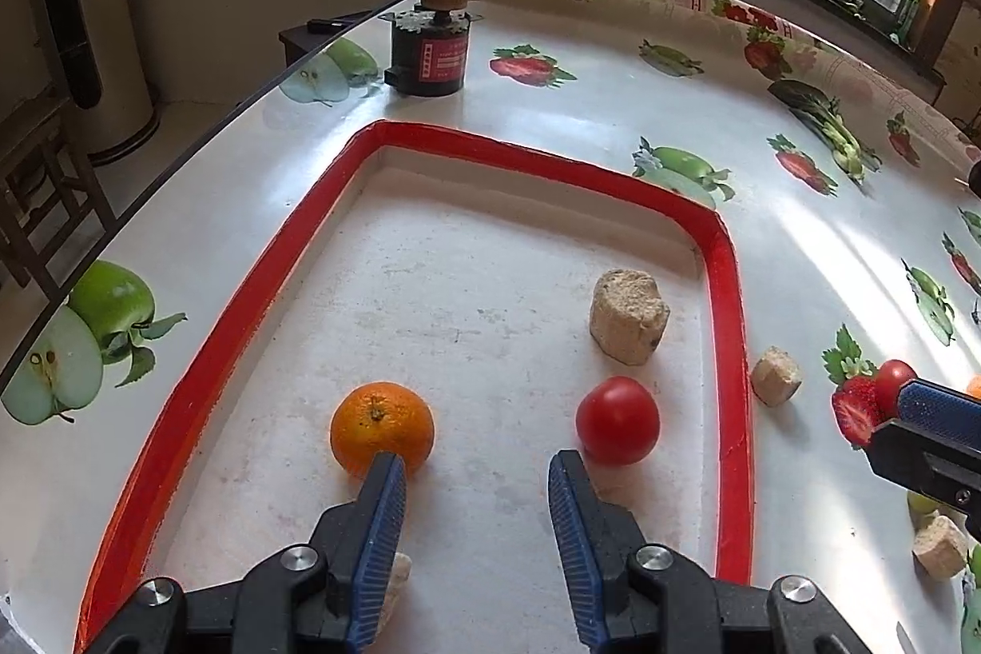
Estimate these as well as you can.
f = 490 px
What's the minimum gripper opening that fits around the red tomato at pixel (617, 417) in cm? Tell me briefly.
Around 3.0cm across.

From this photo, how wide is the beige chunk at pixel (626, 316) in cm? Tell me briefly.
Around 3.3cm, I'd say.

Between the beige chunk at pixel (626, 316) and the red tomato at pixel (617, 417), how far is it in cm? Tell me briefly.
Estimated: 4.7cm.

